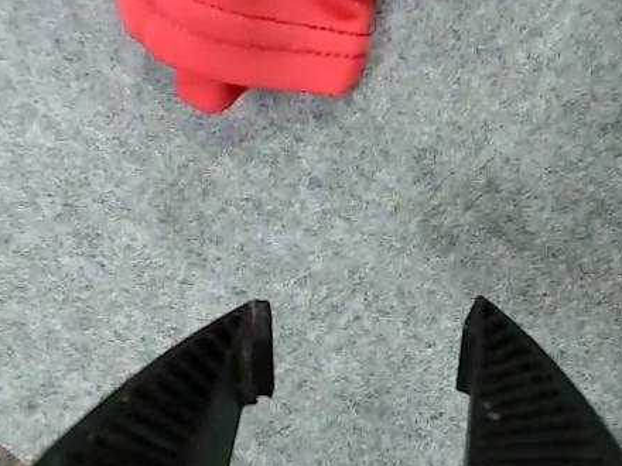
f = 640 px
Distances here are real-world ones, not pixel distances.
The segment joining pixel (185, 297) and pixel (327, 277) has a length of 5 centimeters.
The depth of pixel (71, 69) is 19 centimeters.
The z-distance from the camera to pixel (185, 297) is 22 centimeters.
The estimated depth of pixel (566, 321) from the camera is 22 centimeters.
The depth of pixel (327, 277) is 21 centimeters.
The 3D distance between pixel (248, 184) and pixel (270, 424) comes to 9 centimeters.
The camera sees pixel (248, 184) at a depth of 20 centimeters.
